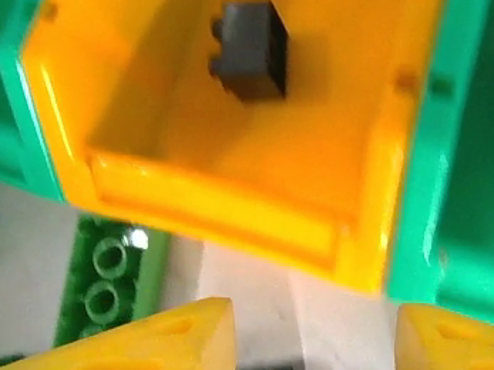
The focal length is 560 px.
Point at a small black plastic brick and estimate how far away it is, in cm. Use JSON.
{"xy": [251, 66], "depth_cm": 20.6}
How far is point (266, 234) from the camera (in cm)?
18.4
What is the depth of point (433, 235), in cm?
15.6
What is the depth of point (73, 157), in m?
0.190
